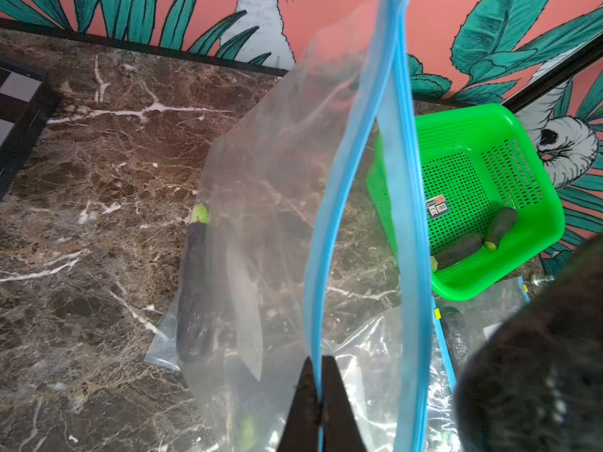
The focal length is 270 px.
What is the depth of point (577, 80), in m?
0.606
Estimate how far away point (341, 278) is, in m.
0.410
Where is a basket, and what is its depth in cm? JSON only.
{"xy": [481, 162], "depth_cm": 59.3}
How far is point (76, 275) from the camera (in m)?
0.297
